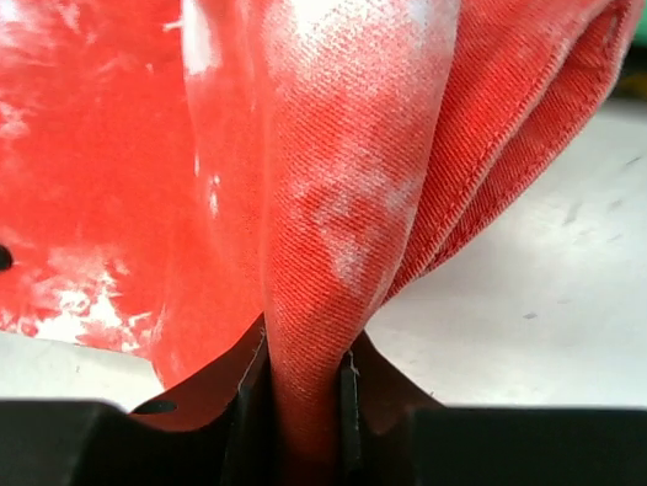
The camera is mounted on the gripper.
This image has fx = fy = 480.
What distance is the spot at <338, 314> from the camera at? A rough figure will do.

9 centimetres

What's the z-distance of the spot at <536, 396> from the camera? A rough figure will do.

31 centimetres

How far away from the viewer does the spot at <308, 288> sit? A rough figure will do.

9 centimetres

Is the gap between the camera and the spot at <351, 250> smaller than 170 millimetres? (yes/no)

yes

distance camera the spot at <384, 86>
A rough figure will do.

9 centimetres

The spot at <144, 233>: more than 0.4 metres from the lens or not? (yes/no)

no

